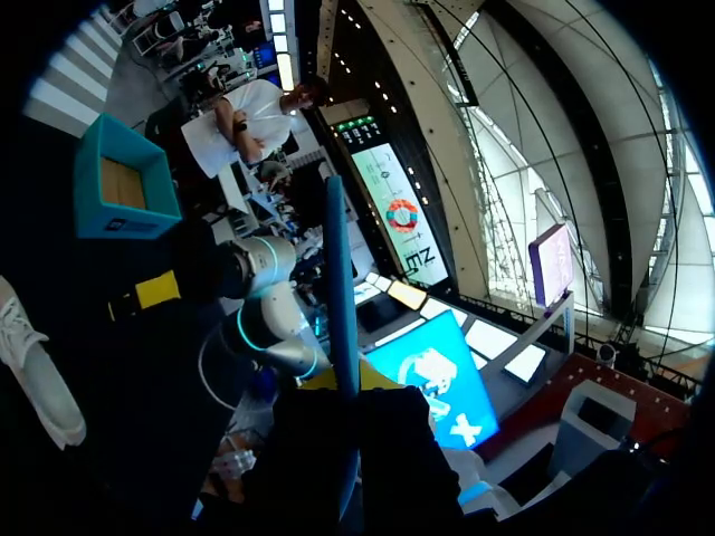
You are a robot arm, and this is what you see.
<question>How much distance lies between point (528,132) and point (391,106), point to point, in m? Just the number.</question>
<answer>3.90</answer>
<question>If I'm looking through this camera, how far away is point (391,106), in m? Just the number.</question>
<answer>5.38</answer>
<question>Please tell me whether point (458,207) or point (482,169) is farther from the camera.</question>
<answer>point (458,207)</answer>
<question>Quick one: depth of point (420,226), in m? Just the number.</question>
<answer>6.38</answer>
<question>Q: distance between point (467,114) and point (482,169), in m? Just the number.</question>
<answer>1.37</answer>
